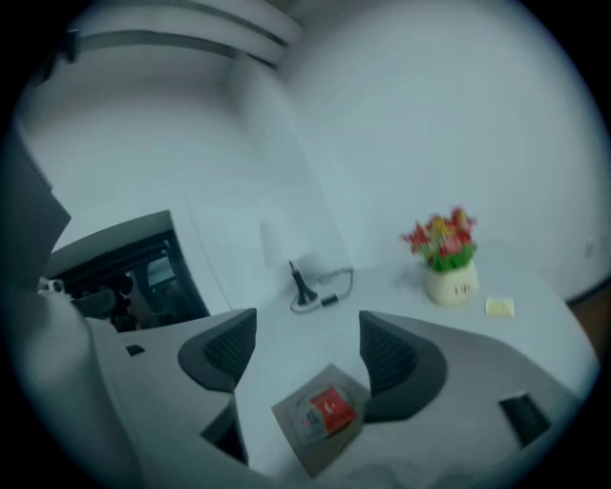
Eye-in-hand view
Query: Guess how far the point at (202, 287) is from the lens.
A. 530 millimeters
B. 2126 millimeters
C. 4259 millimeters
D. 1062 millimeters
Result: A.
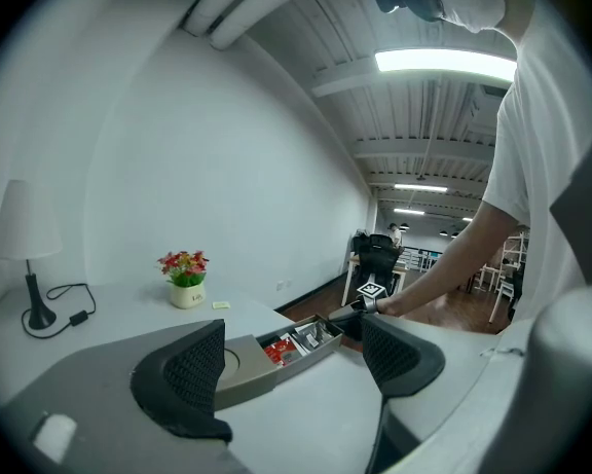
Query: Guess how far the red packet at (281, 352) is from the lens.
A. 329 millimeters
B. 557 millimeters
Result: A.
